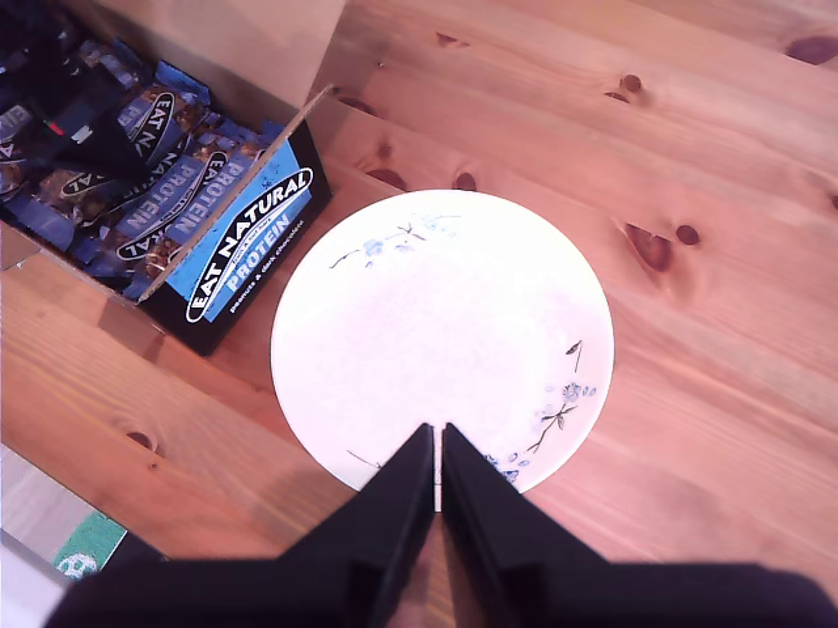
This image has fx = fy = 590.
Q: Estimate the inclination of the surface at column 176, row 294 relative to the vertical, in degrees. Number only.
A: 2
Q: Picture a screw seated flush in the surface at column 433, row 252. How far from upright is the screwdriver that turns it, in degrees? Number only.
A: 16
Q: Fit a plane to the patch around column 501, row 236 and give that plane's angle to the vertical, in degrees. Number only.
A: 42
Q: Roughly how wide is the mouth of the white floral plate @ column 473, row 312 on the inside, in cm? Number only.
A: 17.8
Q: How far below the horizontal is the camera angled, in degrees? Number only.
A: 67
